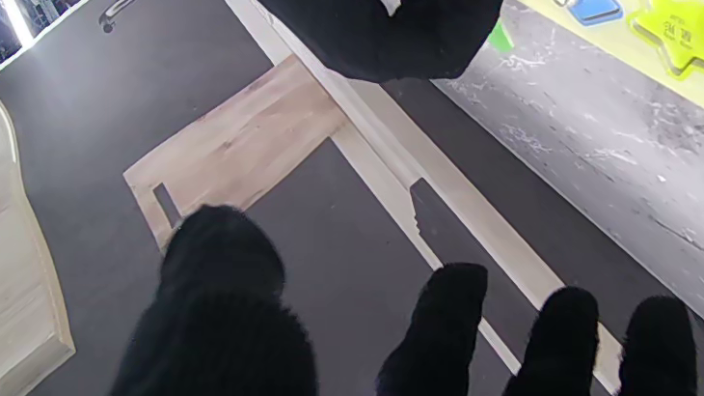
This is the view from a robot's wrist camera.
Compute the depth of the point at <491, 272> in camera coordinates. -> approx. 56.3cm
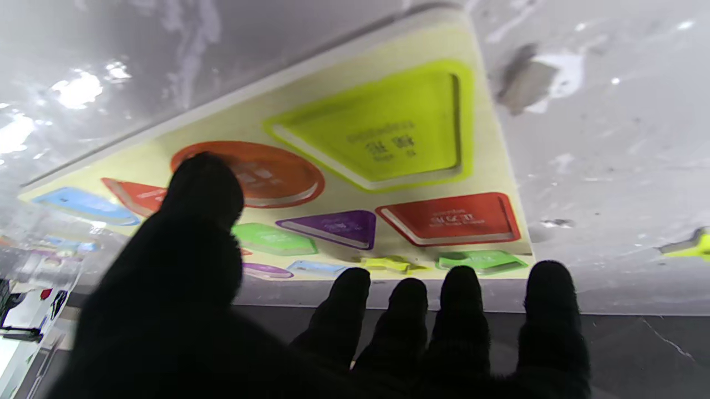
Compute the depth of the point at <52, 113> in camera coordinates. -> approx. 9.5cm
